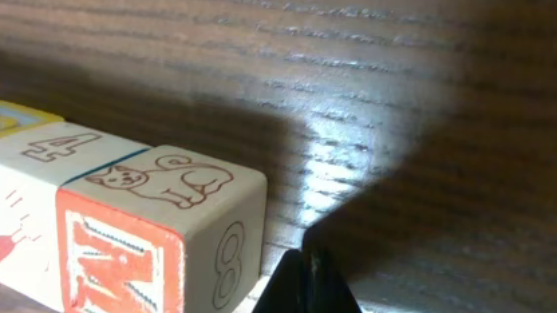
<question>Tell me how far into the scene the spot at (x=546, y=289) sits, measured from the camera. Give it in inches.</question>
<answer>It's 3.1 inches away.</answer>
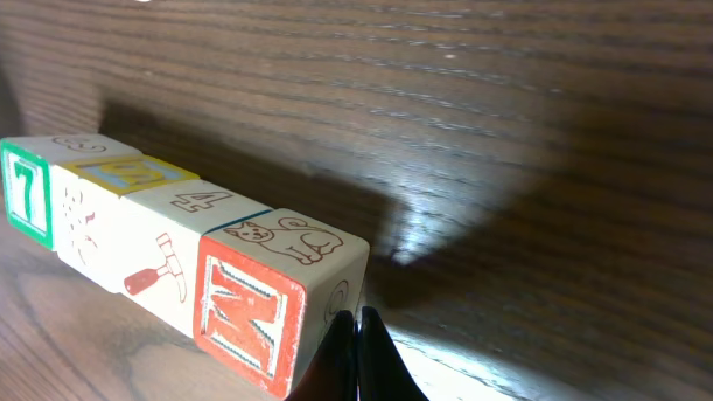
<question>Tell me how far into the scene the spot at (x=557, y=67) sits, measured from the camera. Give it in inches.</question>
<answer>It's 2.9 inches away.</answer>
